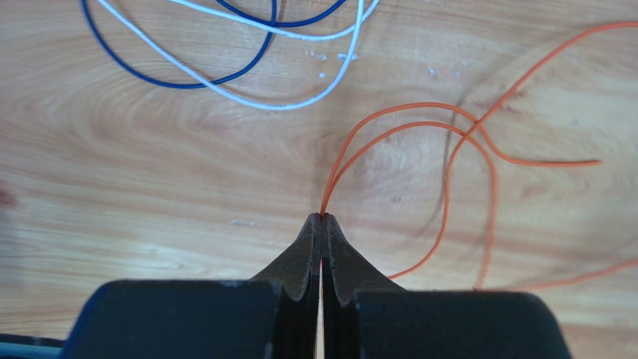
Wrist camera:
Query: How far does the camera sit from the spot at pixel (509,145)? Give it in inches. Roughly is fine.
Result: roughly 6 in
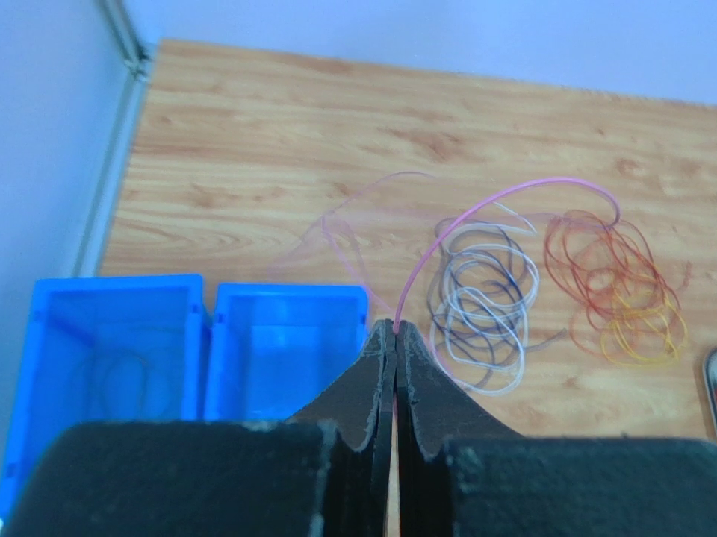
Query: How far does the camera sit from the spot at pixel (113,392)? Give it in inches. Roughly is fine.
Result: roughly 22 in
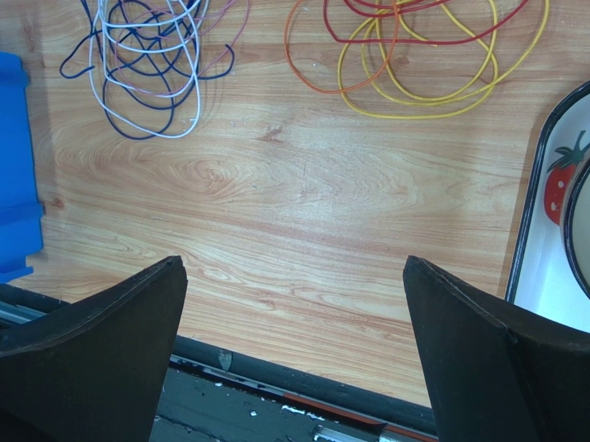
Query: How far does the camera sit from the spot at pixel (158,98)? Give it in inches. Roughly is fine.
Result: roughly 14 in
